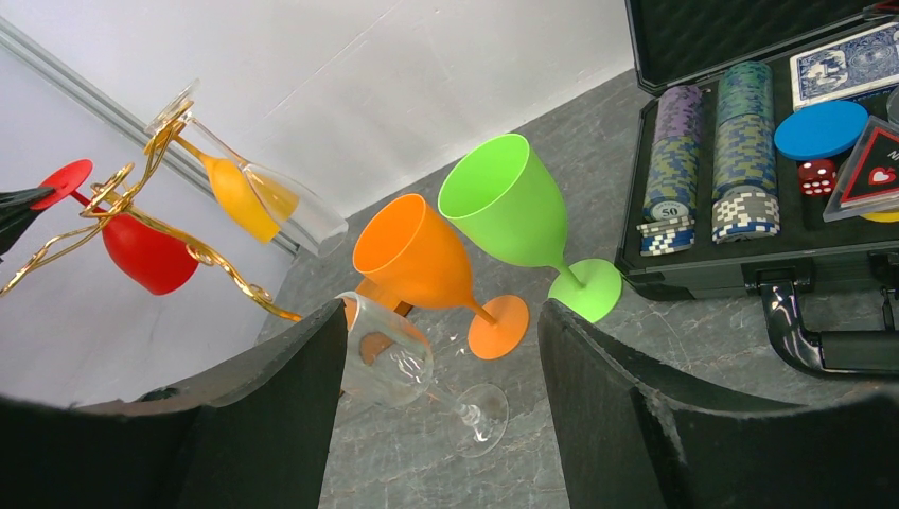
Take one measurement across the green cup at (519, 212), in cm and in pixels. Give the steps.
True size ~ 18.4 cm
Opposite edges: (464, 157), (613, 306)
Apparent size = sqrt((613 - 464)**2 + (306 - 157)**2) = 211 px
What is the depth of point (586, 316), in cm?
40.9
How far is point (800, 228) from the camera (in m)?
0.284
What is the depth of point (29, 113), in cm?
74.5
